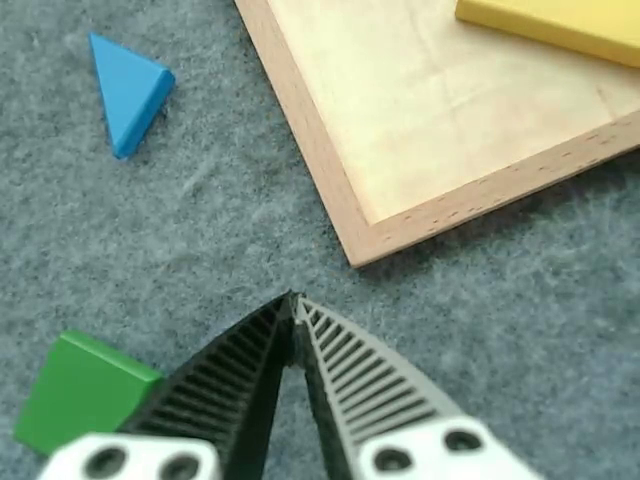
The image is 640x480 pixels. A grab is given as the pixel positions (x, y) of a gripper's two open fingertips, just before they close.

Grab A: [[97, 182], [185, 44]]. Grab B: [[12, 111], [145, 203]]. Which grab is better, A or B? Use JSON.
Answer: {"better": "A", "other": "misses"}

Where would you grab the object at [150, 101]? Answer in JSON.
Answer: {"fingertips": [[94, 187], [159, 27]]}

